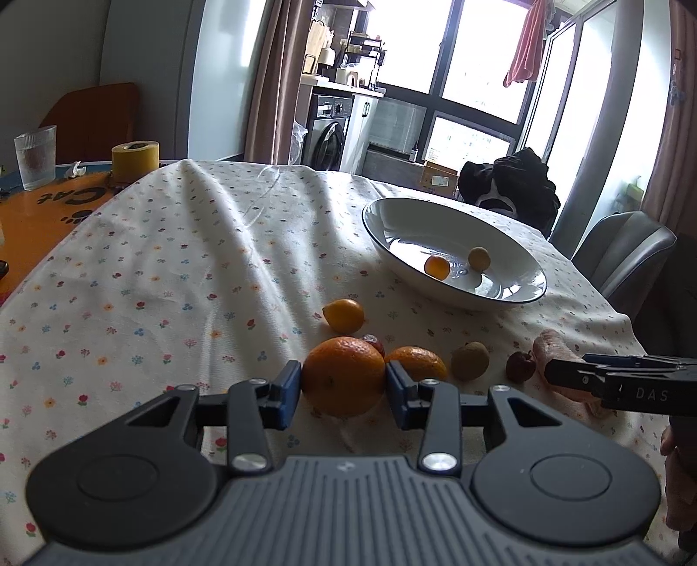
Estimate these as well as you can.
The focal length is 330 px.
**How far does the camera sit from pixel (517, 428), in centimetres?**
6.6

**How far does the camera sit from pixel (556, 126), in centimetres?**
150.4

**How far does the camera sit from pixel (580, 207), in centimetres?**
109.0

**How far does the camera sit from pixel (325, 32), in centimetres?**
136.8

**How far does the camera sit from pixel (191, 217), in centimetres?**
33.0

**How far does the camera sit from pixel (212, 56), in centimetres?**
74.8

